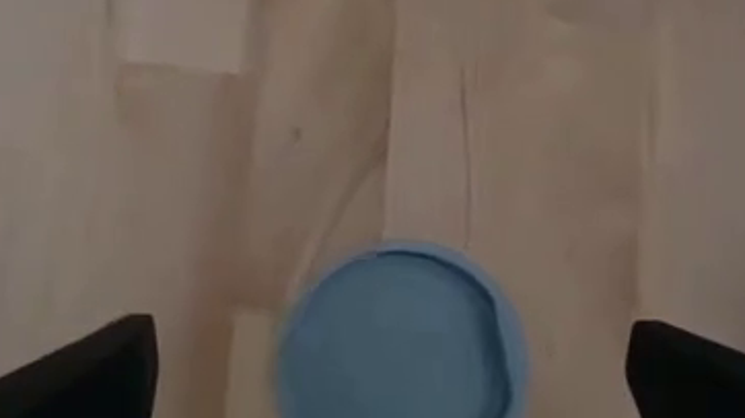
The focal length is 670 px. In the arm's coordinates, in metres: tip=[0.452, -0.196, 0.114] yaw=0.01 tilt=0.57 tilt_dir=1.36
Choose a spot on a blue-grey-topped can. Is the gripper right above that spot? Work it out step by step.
Blue-grey-topped can: pixel (400, 369)
Where the gripper would land: (354, 366)
Gap right in the picture ~ 0.012 m
Gap up in the picture ~ -0.001 m
Picture right, in the arm's axes = (cos(yaw), sin(yaw)) = (cos(0.01), sin(0.01)) = (1.000, 0.010)
Picture up, in the arm's axes = (-sin(yaw), cos(yaw)) = (-0.010, 1.000)
Move = gap right * picture right + gap up * picture up = 0.012 * (1.000, 0.010) + (-0.001) * (-0.010, 1.000) = (0.012, -0.001) m
Goal = tip + move = (0.452, -0.196) + (0.012, -0.001) = (0.464, -0.197) m
Length of the move = sqrt(0.012**2 + (-0.001)**2) = 0.012 m
Lined up (within 0.02 m)? 0.012 < 0.02, so yes
